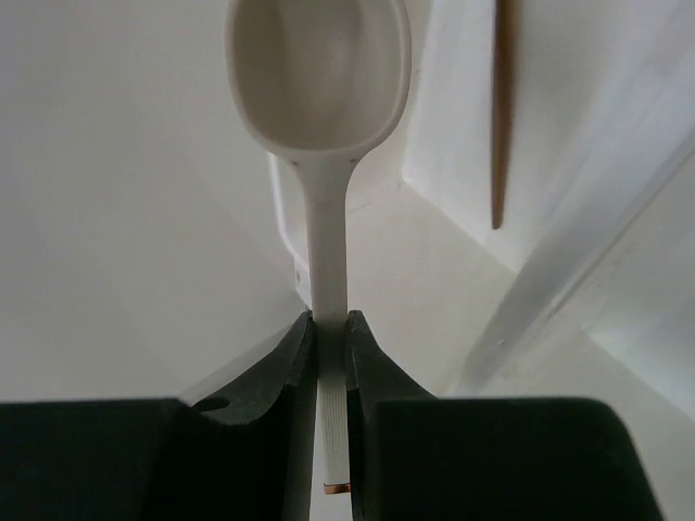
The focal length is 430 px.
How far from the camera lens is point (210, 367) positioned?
0.665 m

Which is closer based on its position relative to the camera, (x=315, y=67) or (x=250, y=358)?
(x=315, y=67)

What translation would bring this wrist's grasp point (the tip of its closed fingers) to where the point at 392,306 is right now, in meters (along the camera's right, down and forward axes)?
(0.029, 0.004, 0.085)

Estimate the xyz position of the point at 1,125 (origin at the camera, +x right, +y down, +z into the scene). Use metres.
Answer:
(-0.219, -0.087, 0.267)

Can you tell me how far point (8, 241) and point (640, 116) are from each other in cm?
40.1

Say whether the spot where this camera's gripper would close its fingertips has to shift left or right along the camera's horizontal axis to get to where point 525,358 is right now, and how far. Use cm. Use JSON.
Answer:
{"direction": "right", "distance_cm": 9.0}

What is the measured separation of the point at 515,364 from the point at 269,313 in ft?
1.647

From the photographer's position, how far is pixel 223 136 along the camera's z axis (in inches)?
14.94

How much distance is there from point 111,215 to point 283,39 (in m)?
0.313

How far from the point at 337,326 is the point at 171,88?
0.910 feet

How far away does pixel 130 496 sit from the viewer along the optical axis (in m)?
0.029

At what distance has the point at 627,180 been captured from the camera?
0.536ft

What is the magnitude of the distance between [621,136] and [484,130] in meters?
0.066

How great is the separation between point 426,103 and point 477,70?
41 millimetres

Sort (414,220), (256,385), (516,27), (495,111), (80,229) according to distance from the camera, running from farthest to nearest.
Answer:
(80,229) > (414,220) > (495,111) > (516,27) > (256,385)

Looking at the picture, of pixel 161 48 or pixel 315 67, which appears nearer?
pixel 315 67

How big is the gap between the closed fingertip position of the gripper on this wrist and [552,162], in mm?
120

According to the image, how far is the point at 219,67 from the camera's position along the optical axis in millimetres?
332

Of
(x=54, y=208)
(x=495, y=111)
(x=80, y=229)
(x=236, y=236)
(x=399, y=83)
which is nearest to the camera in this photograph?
(x=399, y=83)

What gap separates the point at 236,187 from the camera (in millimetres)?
434

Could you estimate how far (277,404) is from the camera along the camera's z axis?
0.071 metres

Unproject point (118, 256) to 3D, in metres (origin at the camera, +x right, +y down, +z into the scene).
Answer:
(-0.216, -0.007, 0.399)

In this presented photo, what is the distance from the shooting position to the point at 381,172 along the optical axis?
269mm

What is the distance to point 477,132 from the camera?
215 mm

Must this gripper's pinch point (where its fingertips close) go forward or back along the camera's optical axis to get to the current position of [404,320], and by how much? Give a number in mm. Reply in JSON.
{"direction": "forward", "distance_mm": 79}

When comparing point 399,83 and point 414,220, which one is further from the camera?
point 414,220

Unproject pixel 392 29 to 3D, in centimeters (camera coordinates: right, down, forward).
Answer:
(1.1, -6.1, 11.1)
